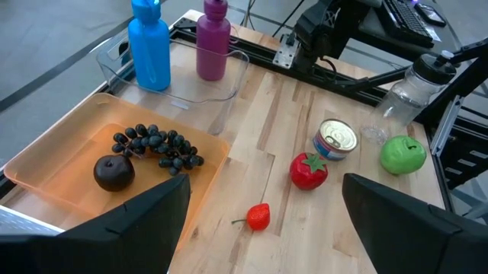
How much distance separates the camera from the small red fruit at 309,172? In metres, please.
0.419 m
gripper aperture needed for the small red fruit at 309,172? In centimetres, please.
6.4 cm
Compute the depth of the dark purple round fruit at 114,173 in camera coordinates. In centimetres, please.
35.8 cm
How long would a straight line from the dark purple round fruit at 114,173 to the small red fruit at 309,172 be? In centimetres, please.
30.5 cm
